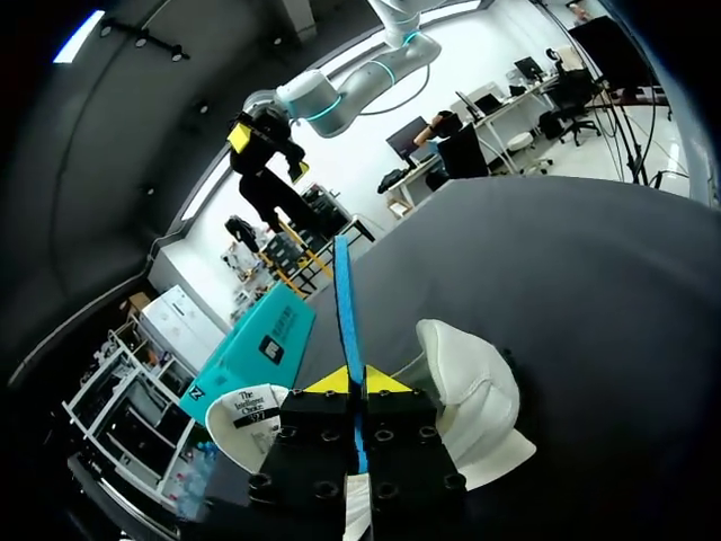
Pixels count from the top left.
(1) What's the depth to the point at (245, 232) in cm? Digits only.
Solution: 243.2
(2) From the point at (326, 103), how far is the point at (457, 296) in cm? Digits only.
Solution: 45.9
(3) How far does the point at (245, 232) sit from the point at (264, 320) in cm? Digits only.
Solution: 226.4
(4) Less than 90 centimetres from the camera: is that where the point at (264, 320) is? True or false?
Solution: true
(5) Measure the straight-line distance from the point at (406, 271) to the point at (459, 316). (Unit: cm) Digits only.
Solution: 23.4
